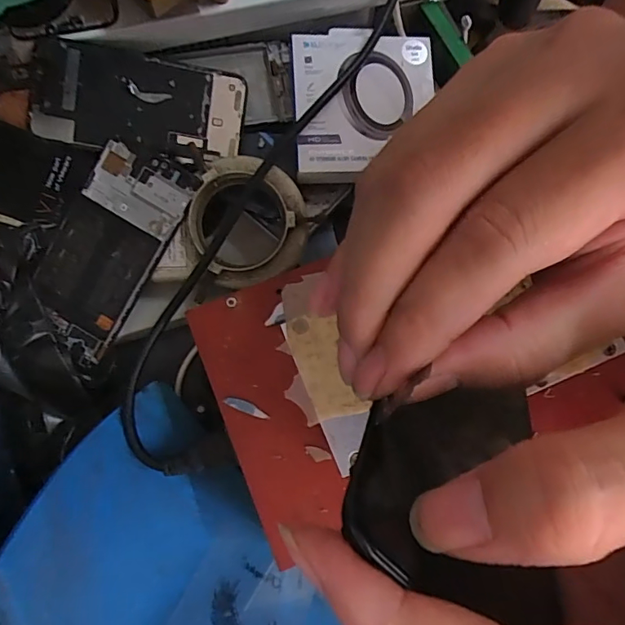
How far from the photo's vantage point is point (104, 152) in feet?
1.115

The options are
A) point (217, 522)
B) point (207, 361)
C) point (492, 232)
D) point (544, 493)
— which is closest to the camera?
point (544, 493)

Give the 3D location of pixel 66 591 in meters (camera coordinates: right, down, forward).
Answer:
(-0.123, 0.140, 0.245)

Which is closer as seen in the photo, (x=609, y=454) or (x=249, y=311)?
(x=609, y=454)

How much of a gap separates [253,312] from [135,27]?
0.229 metres

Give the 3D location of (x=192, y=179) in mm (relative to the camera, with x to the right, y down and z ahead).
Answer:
(-83, -91, 336)

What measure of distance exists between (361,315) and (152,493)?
24.6cm

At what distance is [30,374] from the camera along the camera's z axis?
12.99 inches

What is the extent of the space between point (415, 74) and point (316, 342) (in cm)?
24.1

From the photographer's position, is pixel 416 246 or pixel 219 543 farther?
pixel 219 543

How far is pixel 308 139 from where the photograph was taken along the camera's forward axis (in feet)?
1.156

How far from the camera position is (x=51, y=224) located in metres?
0.345

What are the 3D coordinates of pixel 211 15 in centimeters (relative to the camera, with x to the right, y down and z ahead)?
(-7.4, -21.6, 35.7)

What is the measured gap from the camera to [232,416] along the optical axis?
291 millimetres

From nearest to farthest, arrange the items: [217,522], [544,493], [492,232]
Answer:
[544,493] → [492,232] → [217,522]

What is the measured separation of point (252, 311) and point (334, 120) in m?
0.156

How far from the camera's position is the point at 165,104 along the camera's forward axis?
1.171ft

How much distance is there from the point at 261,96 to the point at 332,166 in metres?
0.087

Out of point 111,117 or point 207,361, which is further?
point 111,117

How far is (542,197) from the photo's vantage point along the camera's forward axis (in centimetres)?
10.9

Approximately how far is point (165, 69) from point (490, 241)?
32.7 cm

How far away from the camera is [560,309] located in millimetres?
127

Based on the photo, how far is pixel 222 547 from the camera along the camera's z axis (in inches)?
12.72
